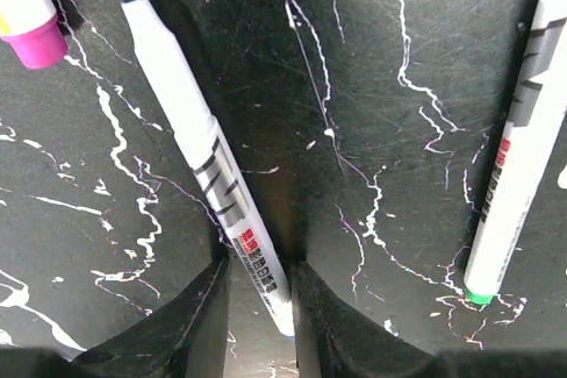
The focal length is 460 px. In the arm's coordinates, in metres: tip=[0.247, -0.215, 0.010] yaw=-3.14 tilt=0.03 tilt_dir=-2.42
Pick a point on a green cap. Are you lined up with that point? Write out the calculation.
Green cap: pixel (480, 299)
Spot straight below the gripper: (259, 262)
Error right in the picture ≈ 0.070 m
Error up in the picture ≈ -0.003 m
Picture right, in the arm's axes = (cos(yaw), sin(yaw)) = (cos(-3.14), sin(-3.14)) = (-1.000, -0.002)
Picture up, in the arm's axes = (-sin(yaw), cos(yaw)) = (0.002, -1.000)
Move = error right * picture right + error up * picture up = 0.070 * (-1.000, -0.002) + (-0.003) * (0.002, -1.000) = (-0.070, 0.003) m
Goal = tip + move = (0.247, -0.215) + (-0.070, 0.003) = (0.177, -0.212) m
Distance to move = sqrt((-0.070)^2 + 0.003^2) = 0.070 m
Lined up (within 0.02 m)? 0.070 >= 0.02, so no
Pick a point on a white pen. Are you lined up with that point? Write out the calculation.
White pen: pixel (201, 142)
Spot straight below the gripper: (259, 262)
Error right in the picture ≈ -0.012 m
Error up in the picture ≈ 0.059 m
Picture right, in the arm's axes = (cos(yaw), sin(yaw)) = (cos(-3.14), sin(-3.14)) = (-1.000, -0.002)
Picture up, in the arm's axes = (-sin(yaw), cos(yaw)) = (0.002, -1.000)
Move = error right * picture right + error up * picture up = -0.012 * (-1.000, -0.002) + 0.059 * (0.002, -1.000) = (0.012, -0.059) m
Goal = tip + move = (0.247, -0.215) + (0.012, -0.059) = (0.259, -0.274) m
Distance to move = sqrt(0.012^2 + (-0.059)^2) = 0.060 m
Lined up (within 0.02 m)? 0.060 >= 0.02, so no
